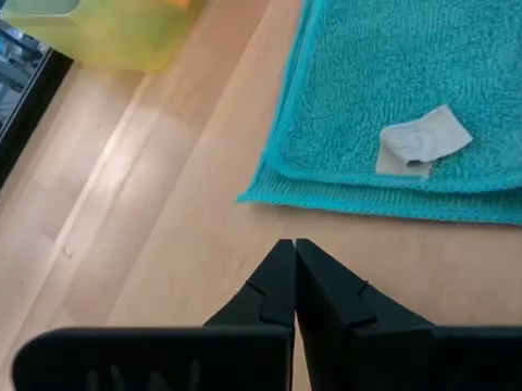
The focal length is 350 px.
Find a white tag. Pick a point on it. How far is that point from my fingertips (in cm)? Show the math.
Where the fingertips would meet: pixel (290, 260), depth ≈ 11.0 cm
White tag: pixel (423, 138), depth ≈ 12.9 cm
Forward = object depth - fingertip depth = 12.9 - 11.0 = 1.9 cm
Right of the fingertips ≈ 5.1 cm
Down from the fingertips ≈ -4.1 cm
Total distance = √(forward² + right² + down²) = √(1.9² + 5.1² + (-4.1)²) = 6.8 cm
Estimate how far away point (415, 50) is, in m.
0.145
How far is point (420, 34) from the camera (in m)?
0.147
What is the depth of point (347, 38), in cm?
16.7
